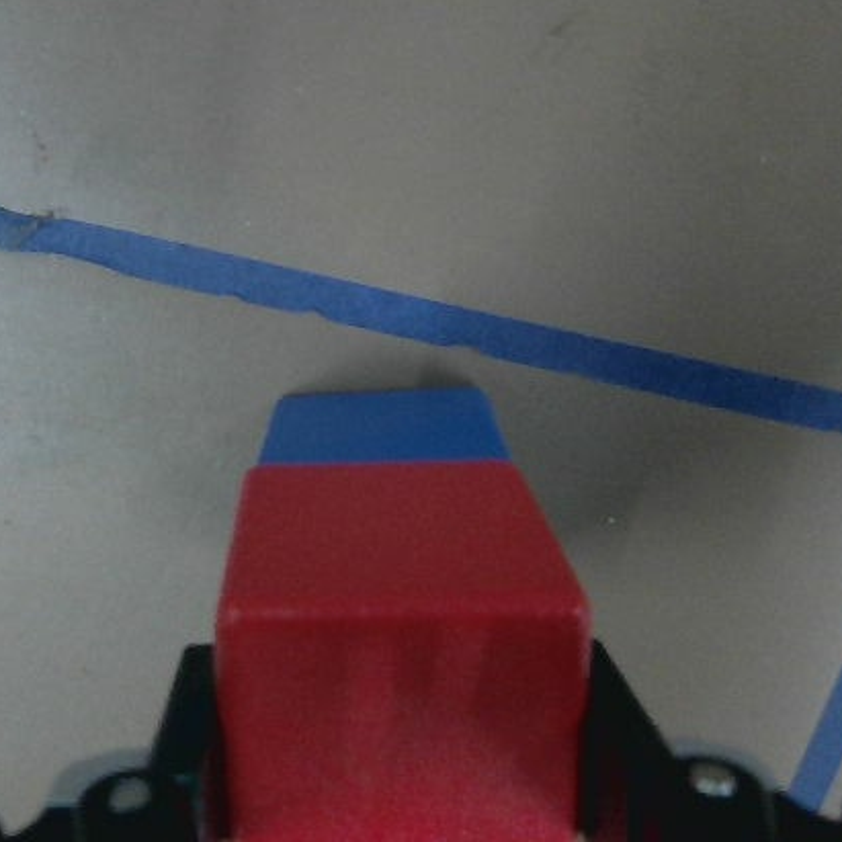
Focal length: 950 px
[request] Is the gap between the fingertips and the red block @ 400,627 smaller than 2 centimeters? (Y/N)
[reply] N
